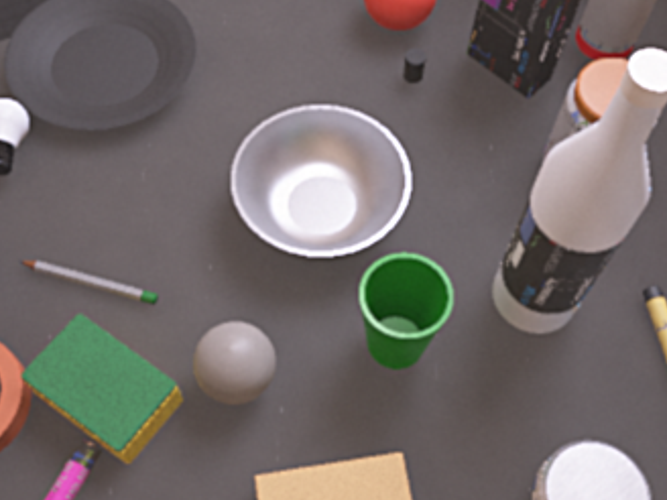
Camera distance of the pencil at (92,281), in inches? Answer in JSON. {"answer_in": 29.0}
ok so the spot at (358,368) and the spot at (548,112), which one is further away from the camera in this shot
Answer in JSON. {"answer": "spot at (548,112)"}
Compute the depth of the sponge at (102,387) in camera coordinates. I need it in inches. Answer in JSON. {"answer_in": 25.8}
